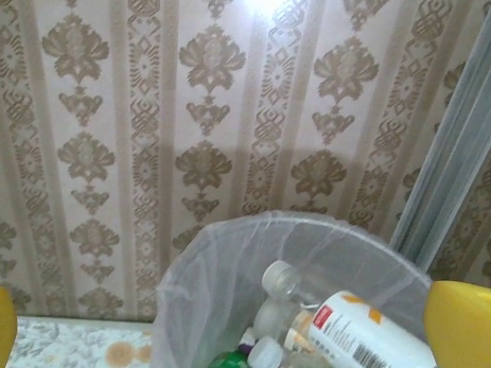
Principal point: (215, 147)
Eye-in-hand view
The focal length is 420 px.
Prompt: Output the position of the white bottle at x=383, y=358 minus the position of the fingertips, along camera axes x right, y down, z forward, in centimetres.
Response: (13.9, 14.2, 25.0)

